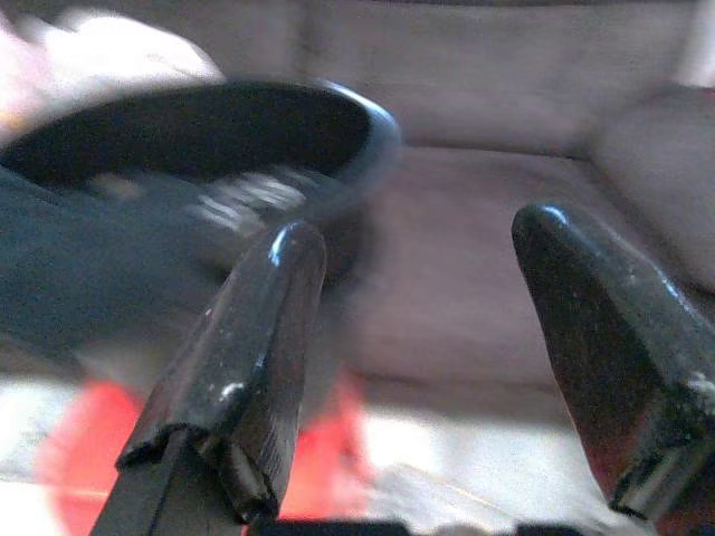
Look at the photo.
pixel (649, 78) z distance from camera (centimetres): 98
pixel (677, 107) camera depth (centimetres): 84
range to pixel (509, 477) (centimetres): 77
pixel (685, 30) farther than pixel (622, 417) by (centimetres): 89
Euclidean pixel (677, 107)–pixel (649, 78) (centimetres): 18
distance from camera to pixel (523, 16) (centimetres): 95
